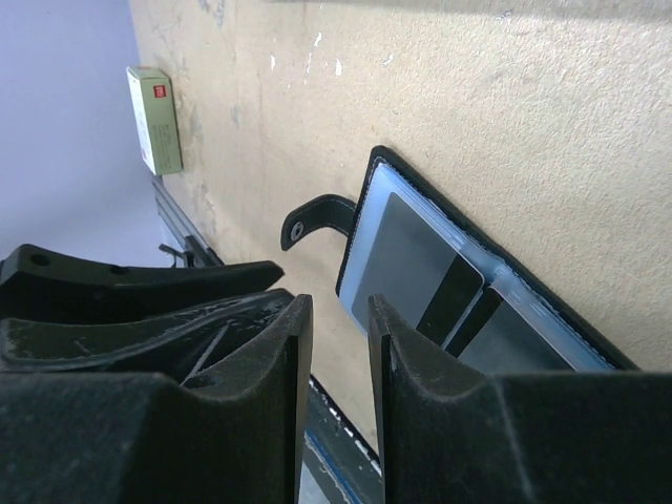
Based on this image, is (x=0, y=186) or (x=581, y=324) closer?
(x=581, y=324)

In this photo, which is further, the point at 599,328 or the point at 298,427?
the point at 599,328

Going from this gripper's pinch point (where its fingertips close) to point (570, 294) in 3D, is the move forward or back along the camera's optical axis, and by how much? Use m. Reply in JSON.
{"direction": "back", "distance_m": 0.021}

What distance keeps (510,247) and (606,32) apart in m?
0.07

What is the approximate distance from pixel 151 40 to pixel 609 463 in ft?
1.88

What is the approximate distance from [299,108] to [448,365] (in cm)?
19.4

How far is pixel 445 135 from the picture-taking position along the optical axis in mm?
154

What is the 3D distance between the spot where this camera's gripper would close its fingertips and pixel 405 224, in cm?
4.5

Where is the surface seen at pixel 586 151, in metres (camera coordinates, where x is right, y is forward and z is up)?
(0.068, 0.114, 0.030)

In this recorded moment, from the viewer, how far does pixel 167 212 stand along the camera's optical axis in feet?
2.18

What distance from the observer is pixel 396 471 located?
0.08 meters

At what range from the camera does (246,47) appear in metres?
0.27

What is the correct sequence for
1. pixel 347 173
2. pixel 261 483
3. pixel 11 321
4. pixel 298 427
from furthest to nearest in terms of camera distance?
pixel 347 173, pixel 11 321, pixel 298 427, pixel 261 483

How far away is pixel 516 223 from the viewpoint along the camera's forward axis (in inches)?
5.47

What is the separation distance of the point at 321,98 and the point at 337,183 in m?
0.04

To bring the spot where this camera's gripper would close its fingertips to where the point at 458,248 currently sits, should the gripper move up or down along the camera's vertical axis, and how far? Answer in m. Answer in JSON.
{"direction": "up", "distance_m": 0.019}

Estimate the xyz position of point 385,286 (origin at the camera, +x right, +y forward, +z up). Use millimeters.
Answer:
(20, 195, -13)

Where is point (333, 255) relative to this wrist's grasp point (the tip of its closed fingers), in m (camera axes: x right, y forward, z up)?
(-0.005, 0.101, 0.017)

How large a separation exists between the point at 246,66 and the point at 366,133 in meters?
0.14

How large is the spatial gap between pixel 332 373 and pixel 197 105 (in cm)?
28.0

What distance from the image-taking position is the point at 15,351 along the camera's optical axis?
0.14 metres

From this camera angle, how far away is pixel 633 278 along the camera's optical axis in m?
0.11

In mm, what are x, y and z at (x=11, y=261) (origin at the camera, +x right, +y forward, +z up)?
(-145, 178, -2)

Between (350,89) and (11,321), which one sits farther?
(350,89)

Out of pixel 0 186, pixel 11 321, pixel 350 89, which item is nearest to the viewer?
pixel 11 321

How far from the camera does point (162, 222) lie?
71.3cm

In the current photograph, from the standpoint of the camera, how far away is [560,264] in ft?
0.42
